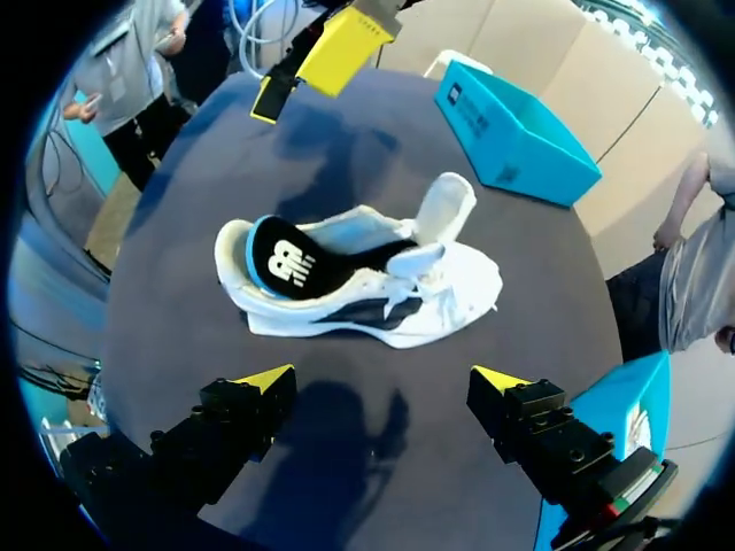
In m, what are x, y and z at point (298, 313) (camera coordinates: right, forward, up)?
(-0.065, 0.174, -0.024)

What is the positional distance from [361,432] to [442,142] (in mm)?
508

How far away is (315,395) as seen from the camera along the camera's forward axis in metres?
0.219

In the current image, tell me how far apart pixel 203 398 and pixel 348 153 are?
39.1cm

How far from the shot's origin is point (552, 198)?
0.426 metres

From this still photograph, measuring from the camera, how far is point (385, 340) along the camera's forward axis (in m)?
0.244

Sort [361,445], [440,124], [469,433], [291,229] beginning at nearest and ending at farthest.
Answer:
[291,229] < [361,445] < [469,433] < [440,124]

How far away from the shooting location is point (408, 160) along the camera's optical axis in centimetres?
37.7

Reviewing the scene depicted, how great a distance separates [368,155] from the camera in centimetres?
36.2

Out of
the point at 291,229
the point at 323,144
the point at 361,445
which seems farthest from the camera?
the point at 323,144

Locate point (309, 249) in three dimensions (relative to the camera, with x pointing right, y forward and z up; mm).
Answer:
(-63, 198, 28)

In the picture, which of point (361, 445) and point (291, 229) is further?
point (361, 445)

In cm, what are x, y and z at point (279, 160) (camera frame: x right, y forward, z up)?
(-16.6, 32.4, 19.4)

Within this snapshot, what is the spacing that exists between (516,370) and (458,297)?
0.158 meters

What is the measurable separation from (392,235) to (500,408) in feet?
0.507

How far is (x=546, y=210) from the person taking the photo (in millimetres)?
423

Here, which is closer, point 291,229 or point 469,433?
point 291,229

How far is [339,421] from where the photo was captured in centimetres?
21.3

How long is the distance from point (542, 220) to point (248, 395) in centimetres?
52.5

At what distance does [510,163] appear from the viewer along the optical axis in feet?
1.117

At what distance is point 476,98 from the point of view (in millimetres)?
356

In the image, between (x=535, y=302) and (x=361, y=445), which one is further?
(x=535, y=302)

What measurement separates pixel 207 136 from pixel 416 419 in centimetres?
60.1
